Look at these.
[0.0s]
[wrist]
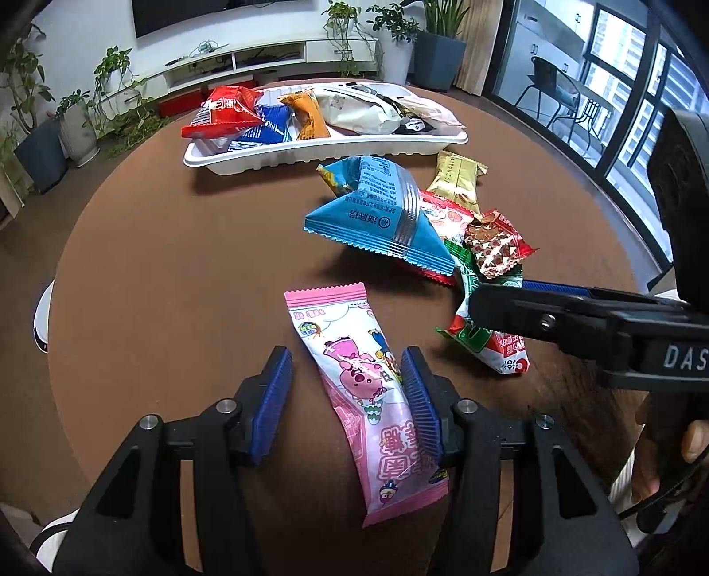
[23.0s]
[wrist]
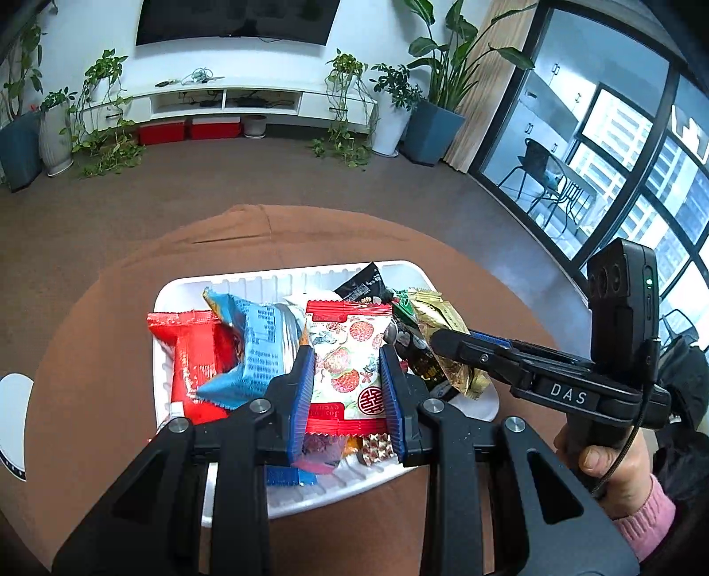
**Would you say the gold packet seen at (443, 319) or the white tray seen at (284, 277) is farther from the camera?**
the white tray

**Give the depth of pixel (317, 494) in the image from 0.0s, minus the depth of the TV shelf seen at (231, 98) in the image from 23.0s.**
-1.469m

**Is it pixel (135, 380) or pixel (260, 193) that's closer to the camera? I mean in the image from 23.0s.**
pixel (135, 380)

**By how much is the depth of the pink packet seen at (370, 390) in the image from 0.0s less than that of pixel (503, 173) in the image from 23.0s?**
2.343m

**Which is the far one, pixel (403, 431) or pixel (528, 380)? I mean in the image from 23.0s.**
pixel (528, 380)

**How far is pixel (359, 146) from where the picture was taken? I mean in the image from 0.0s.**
0.205m

